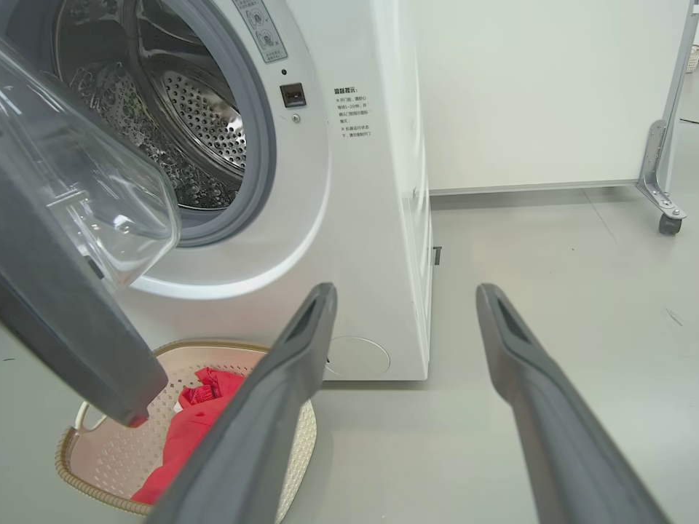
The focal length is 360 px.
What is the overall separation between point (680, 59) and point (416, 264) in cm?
78.2

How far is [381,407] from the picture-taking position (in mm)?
546

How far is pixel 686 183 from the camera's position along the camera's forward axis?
90.6 cm

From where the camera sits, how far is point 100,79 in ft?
2.071

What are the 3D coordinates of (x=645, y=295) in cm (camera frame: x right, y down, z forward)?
(56.3, 6.1, 60.8)

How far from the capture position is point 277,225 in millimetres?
439

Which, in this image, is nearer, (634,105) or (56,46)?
(56,46)

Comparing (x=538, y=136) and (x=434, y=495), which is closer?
(x=434, y=495)

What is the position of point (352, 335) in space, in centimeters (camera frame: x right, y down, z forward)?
(0.4, 10.4, 50.1)

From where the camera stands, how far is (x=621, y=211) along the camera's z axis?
86.1cm

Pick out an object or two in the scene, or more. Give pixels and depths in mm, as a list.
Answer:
- basket [117,445]: 485 mm

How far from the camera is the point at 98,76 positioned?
62.6cm

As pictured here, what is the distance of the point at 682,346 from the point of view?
0.499 m

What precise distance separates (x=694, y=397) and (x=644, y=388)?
63 mm

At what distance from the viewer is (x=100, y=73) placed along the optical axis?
63.0 cm

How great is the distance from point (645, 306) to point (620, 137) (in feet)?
1.466

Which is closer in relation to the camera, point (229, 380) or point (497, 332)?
point (497, 332)

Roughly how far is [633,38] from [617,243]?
0.428 m
